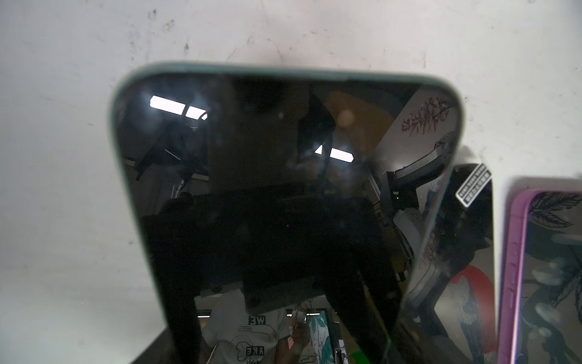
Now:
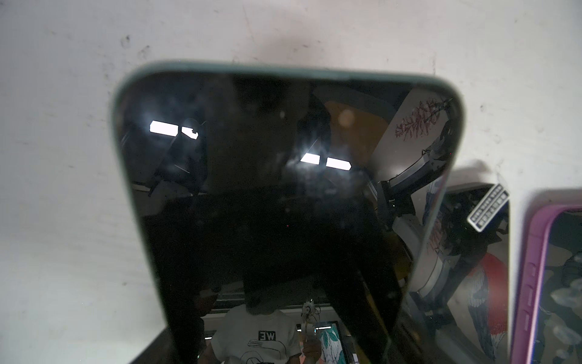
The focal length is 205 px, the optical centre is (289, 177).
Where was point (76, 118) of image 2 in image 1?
[98, 80]
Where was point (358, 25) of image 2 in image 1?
[360, 18]
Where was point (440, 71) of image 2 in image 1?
[431, 65]
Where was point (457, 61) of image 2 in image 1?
[444, 56]
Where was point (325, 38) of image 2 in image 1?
[331, 27]
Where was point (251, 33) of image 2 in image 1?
[266, 17]
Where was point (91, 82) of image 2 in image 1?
[116, 48]
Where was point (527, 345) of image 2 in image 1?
[513, 327]
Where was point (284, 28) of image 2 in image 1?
[295, 15]
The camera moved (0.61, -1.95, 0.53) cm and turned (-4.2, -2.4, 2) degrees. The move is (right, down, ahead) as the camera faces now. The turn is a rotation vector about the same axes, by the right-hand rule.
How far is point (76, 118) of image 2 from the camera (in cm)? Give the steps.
Match in image 1: (98, 80)
Lens distortion: small
Without the rotation = (98, 80) rotated by (4.2, 2.4, -2) degrees = (103, 72)
Parallax in y = 72 - 118 = -46 px
Pixels from centre = 72 - 177 = -105 px
Depth = (focal length * move down - pixels from centre * move ahead) / parallax = (205 * (-1.95) - (-105) * 0.53) / (-46) = (-399.75 - (-55.65)) / (-46) = -344.1 / (-46) = 7.5 cm
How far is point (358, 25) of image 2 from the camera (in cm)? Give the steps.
Match in image 1: (360, 18)
Lens distortion: small, but non-square pixels can throw off triangulation
Estimated depth ~ 8.5 cm
